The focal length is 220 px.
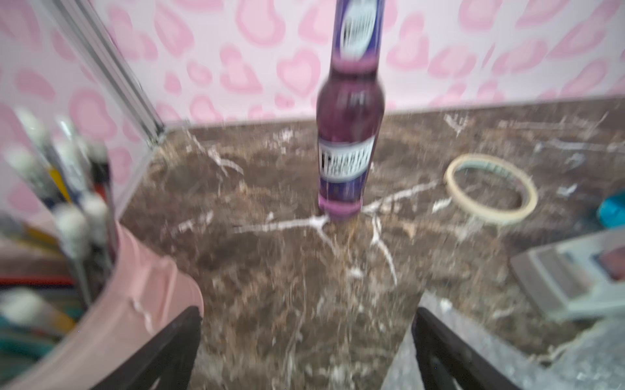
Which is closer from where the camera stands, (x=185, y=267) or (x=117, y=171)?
(x=185, y=267)

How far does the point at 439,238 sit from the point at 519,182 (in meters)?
0.132

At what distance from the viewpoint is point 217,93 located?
0.390 metres

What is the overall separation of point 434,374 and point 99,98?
49.0 centimetres

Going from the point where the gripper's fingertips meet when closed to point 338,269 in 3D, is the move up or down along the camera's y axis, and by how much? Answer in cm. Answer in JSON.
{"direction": "down", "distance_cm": 2.1}

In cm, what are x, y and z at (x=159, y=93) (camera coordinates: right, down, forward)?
(-25.9, -16.9, 38.8)

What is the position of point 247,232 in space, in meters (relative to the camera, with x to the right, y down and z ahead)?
(-0.068, 0.041, 0.257)

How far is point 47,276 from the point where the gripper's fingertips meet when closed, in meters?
0.118

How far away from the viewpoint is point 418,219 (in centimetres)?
25.2

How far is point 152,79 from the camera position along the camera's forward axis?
37.0cm

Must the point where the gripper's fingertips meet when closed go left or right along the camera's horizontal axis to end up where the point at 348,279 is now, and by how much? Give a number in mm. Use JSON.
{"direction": "right", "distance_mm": 43}

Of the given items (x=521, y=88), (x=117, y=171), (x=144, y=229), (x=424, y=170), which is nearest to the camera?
(x=144, y=229)

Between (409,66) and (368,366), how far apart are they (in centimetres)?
39.8

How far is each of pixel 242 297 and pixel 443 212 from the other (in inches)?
9.38

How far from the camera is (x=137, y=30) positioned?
1.046ft

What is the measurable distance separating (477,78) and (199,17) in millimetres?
456

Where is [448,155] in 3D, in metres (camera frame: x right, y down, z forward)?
(0.201, -0.052, 0.307)

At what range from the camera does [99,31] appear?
1.016 ft

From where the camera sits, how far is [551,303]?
0.600 ft

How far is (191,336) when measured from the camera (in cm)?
8.6

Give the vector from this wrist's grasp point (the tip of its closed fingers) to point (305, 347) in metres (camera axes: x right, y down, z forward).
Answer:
(0.000, 0.072, 0.092)

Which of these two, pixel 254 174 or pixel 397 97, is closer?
pixel 254 174

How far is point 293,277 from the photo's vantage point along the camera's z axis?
22.3cm

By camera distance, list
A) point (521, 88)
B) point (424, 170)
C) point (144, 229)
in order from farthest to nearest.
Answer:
point (521, 88) > point (424, 170) > point (144, 229)

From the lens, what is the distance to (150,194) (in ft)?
0.991

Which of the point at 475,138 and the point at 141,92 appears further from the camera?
the point at 141,92

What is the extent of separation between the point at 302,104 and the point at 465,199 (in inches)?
11.58
